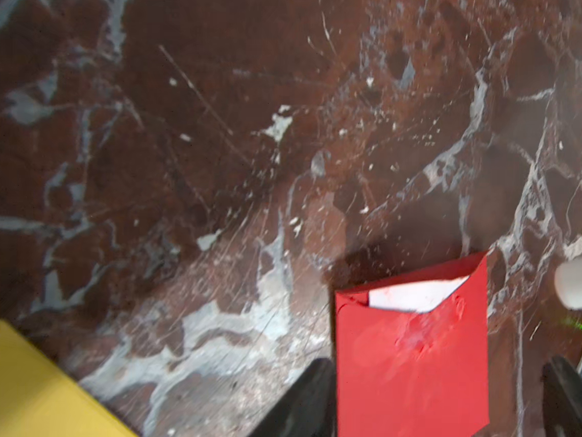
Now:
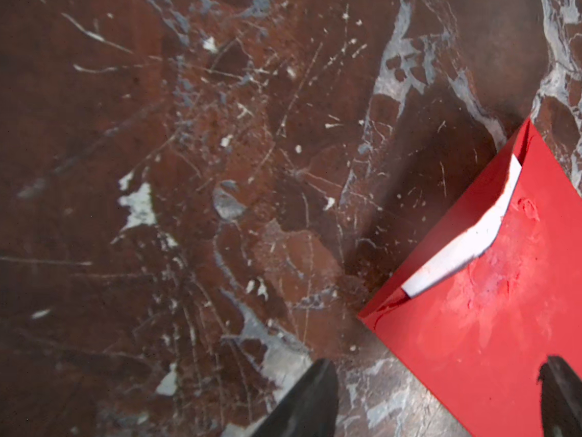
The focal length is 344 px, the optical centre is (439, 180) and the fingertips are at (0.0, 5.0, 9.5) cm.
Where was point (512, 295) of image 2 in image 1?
[420, 357]
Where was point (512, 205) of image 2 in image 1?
[452, 296]
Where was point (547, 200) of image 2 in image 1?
[470, 311]
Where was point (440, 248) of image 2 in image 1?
[401, 287]
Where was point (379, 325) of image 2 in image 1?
[342, 310]
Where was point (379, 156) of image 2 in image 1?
[404, 206]
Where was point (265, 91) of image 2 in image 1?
[377, 124]
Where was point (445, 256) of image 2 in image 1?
[401, 296]
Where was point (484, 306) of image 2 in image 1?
[402, 350]
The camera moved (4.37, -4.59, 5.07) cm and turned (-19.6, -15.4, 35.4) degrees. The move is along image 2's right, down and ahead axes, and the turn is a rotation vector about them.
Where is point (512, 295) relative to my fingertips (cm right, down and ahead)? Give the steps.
In image 1: (420, 357)
Lens distortion: small
Corrected for the turn = (420, 357) rotated by (19.6, 15.4, -35.4) degrees = (574, 190)
Parallax in y = 190 - 295 = -105 px
Pixels from centre = 190 - 180 = 10 px
Depth = (focal length * move down - pixels from centre * move ahead) / parallax = (344 * (-4.59) - 10 * 5.07) / (-105) = (-1578.96 - 50.7) / (-105) = -1629.66 / (-105) = 15.5 cm
Right of the camera ≈ 3.3 cm
Down from the camera ≈ 4.8 cm
Offset = (right, down, depth) - fingertips = (3.3, 4.8, 15.5) - (0.0, 5.0, 9.5) = (3.3, -0.2, 6.0) cm
Would the fingertips close on that exact spot? no
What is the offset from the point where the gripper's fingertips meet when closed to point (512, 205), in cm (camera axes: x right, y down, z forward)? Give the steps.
In image 1: (452, 296)
Lens distortion: small, but non-square pixels can throw off triangulation
Depth by eye ≈ 15.0 cm
Right of the camera = (x - centre x) * depth / focal length = (512 - 439) * 15.0 / 344 = 3.2 cm
Down from the camera = (y - centre y) * depth / focal length = (205 - 180) * 15.0 / 344 = 1.1 cm
Offset = (right, down, depth) - fingertips = (3.2, 1.1, 15.0) - (0.0, 5.0, 9.5) = (3.2, -3.9, 5.5) cm
Would the fingertips close on that exact spot? no
